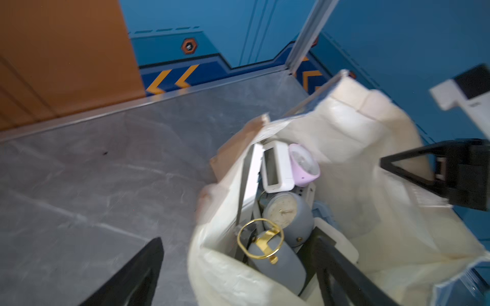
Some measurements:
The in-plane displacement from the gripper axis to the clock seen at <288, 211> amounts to 0.086 m right and 0.141 m down.
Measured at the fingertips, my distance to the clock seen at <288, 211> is 0.233 m.
